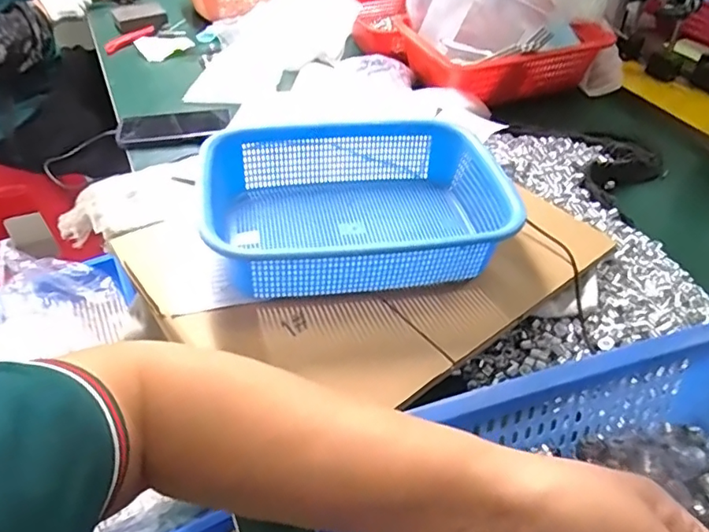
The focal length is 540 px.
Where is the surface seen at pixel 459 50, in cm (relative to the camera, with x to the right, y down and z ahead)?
(16.5, -33.8, 84.3)

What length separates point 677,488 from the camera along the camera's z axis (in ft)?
1.231

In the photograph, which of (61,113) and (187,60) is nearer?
(187,60)

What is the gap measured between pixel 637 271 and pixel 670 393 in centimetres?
18.5

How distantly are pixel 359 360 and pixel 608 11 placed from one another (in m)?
0.744

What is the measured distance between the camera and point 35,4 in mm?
1088

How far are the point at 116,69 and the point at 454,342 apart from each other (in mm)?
844

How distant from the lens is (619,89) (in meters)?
0.886

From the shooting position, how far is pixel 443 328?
476 millimetres

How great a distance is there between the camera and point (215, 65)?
0.949 m

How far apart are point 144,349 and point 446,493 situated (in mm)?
186

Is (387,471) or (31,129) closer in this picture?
(387,471)

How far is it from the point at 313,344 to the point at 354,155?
23.9 cm

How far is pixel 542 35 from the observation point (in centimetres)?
78.6

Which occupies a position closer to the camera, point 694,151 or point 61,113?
point 694,151

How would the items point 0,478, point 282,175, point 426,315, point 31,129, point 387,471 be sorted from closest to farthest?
1. point 0,478
2. point 387,471
3. point 426,315
4. point 282,175
5. point 31,129

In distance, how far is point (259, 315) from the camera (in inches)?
18.62

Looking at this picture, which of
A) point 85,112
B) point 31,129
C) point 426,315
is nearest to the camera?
point 426,315

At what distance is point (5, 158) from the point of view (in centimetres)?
125.9

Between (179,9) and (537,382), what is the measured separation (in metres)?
1.144

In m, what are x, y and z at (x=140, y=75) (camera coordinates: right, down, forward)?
(-0.393, -0.351, 0.987)

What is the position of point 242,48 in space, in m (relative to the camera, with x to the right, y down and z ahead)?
(-0.202, -0.392, 0.966)

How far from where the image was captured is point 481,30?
82.8 cm
